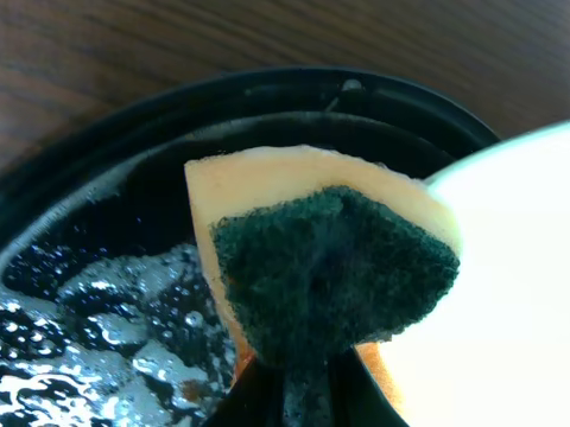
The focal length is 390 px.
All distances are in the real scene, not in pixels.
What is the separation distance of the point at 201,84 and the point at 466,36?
150 mm

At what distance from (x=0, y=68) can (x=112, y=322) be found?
0.092 meters

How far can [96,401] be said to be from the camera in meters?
0.147

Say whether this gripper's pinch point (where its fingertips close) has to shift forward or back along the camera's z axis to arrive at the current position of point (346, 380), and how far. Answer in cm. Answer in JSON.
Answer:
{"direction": "back", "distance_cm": 2.8}

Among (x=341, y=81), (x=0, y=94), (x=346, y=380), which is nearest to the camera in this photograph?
(x=346, y=380)

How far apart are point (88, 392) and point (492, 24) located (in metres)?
0.261

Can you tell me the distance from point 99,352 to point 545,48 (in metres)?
0.287

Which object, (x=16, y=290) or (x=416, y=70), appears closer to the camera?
(x=16, y=290)

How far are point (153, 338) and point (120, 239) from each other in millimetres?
42

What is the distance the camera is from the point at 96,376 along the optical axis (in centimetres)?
14.6

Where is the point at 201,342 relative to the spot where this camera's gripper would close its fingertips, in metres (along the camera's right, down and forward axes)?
(-0.038, 0.019, 0.066)

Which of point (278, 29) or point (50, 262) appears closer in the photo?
point (50, 262)

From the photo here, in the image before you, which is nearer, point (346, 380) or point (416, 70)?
point (346, 380)

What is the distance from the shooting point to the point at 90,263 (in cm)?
13.9

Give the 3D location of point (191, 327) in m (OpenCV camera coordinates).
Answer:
(-0.037, 0.046, 0.158)

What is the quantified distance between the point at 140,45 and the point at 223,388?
0.141 metres

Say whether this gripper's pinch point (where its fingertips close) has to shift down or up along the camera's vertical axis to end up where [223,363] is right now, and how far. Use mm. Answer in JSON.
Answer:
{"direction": "down", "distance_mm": 30}

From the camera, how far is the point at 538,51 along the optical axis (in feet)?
0.736

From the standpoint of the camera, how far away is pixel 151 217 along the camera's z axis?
5.72 inches

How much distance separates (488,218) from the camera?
10.9cm

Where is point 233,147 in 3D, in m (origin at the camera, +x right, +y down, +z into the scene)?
(-0.020, -0.026, 0.151)

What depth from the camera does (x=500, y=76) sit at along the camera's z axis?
214 millimetres

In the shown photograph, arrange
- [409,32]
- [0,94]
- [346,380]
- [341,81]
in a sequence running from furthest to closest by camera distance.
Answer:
[409,32] → [341,81] → [0,94] → [346,380]

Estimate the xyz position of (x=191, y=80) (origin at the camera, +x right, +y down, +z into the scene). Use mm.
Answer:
(-35, -51, 149)

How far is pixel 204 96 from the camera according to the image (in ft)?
0.447

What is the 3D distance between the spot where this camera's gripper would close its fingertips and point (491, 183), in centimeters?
6.9

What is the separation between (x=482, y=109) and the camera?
0.693 feet
